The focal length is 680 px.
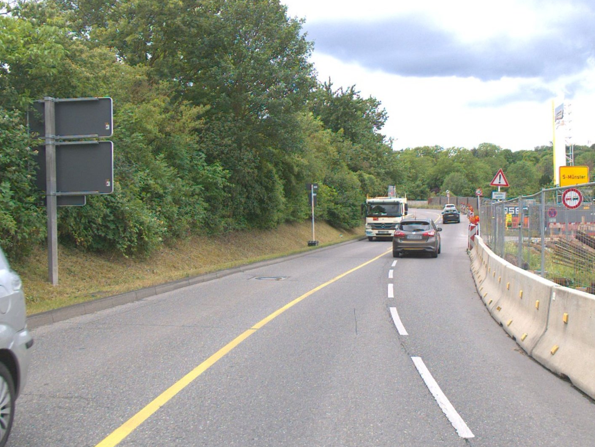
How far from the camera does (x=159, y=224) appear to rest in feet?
60.2

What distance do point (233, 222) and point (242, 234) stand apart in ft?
3.54

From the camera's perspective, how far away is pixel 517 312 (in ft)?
32.2

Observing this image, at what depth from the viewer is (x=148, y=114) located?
20.8 m

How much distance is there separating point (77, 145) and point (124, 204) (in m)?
3.24

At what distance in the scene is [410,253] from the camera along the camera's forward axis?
28461mm

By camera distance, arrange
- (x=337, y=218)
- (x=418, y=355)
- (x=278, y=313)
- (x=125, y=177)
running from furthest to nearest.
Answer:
(x=337, y=218) > (x=125, y=177) > (x=278, y=313) > (x=418, y=355)

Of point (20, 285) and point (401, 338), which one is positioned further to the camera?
point (401, 338)

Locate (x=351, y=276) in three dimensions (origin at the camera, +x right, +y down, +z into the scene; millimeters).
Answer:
(1446, 1350, 18321)

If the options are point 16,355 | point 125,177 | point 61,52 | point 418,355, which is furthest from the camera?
point 125,177

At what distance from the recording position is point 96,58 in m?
16.3

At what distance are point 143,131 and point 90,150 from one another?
7.38 meters

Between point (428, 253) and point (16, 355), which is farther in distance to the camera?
point (428, 253)

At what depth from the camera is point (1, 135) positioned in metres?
12.9

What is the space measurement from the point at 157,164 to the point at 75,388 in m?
16.4

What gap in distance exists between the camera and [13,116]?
13.4m

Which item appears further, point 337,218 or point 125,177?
point 337,218

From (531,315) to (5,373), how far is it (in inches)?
269

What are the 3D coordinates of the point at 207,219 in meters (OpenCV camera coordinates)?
(-3.27, -0.13, 24.87)

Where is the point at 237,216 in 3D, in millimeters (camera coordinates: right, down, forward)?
(-2519, -270, 28524)

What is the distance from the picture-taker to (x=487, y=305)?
40.6ft

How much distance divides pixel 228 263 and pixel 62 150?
304 inches

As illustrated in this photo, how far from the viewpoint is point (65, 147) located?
13859 mm
